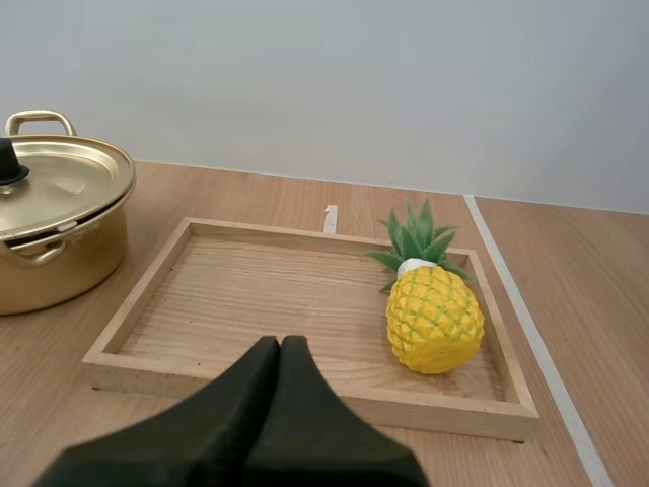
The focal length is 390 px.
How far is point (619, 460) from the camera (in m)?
0.226
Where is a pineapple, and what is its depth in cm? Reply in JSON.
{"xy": [433, 315], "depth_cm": 22.2}
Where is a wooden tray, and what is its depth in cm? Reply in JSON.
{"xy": [226, 284], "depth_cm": 30.6}
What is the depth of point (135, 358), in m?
0.226
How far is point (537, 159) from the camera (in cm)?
44.8
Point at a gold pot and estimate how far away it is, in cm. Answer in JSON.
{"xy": [66, 185], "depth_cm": 28.6}
